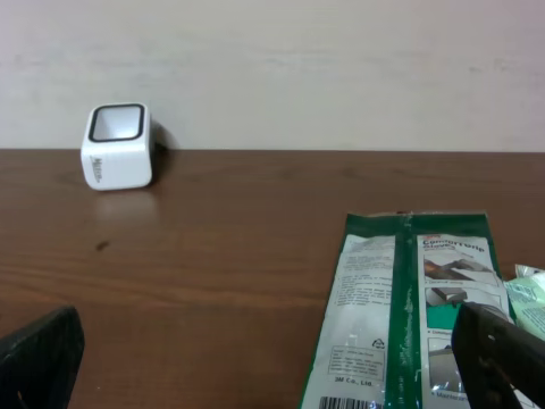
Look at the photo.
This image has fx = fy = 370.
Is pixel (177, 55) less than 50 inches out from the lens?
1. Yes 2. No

1.

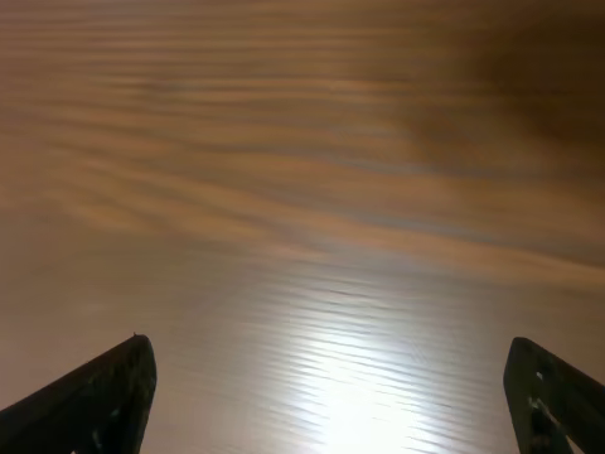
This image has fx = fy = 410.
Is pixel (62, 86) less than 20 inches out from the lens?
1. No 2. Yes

2.

